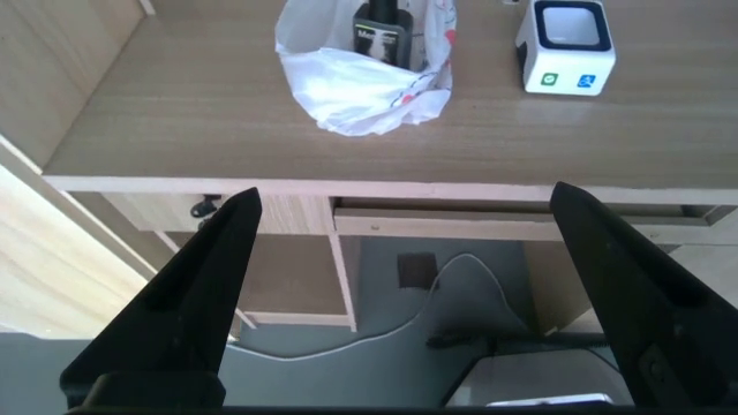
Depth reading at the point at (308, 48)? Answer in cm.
49.5 centimetres.

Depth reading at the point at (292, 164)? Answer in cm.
42.4 centimetres.

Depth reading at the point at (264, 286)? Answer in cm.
96.8 centimetres.

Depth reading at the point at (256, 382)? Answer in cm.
95.9 centimetres.

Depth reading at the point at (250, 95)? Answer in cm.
48.7 centimetres.

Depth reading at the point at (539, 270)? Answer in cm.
102.1 centimetres.

